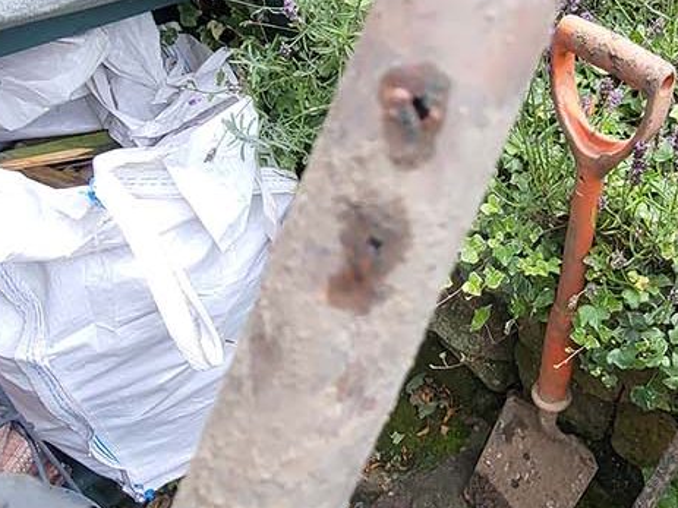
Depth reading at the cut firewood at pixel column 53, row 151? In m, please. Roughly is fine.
The picture puts the cut firewood at pixel column 53, row 151 at a depth of 1.3 m.
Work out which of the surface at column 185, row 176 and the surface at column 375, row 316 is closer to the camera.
Of the surface at column 375, row 316 and the surface at column 185, row 176, the one nearer the lens is the surface at column 375, row 316.
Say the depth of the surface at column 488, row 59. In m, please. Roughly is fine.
The scene depth at the surface at column 488, row 59 is 0.5 m.
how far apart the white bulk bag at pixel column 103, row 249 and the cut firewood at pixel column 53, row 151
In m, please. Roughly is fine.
In the real scene, the white bulk bag at pixel column 103, row 249 and the cut firewood at pixel column 53, row 151 are separated by 0.2 m, point to point.
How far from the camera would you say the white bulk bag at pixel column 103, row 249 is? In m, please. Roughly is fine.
Along the camera's viewing axis, the white bulk bag at pixel column 103, row 249 is 1.2 m out.
